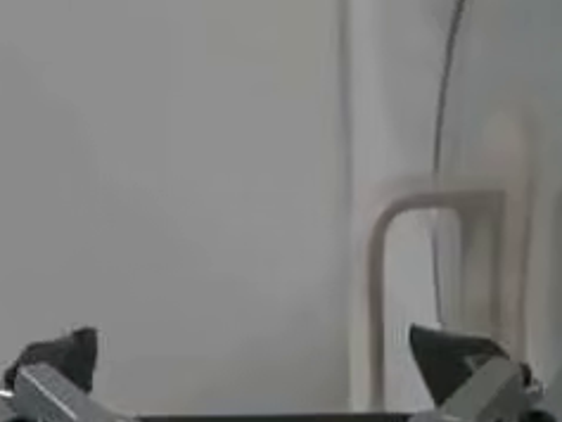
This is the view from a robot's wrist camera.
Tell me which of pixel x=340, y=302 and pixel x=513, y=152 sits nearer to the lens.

pixel x=513, y=152

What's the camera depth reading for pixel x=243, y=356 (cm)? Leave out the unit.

68.7

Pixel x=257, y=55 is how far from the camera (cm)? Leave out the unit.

62.6

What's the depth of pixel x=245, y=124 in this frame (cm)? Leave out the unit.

63.9

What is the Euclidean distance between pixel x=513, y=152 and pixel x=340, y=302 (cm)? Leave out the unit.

38.5

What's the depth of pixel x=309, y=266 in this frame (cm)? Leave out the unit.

67.3

